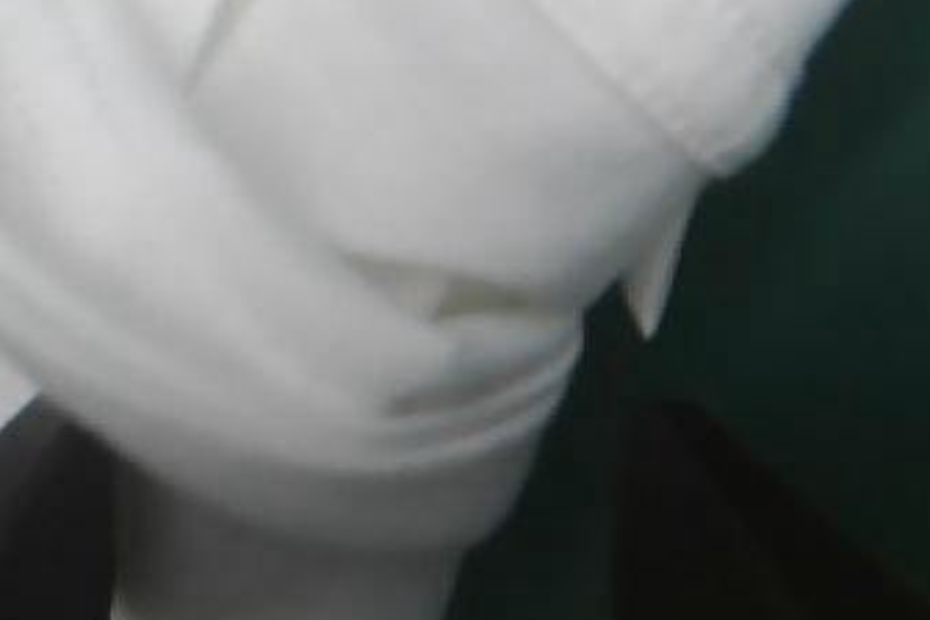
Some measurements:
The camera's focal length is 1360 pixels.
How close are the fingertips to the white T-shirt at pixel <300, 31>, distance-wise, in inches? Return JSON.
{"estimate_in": 1.6}
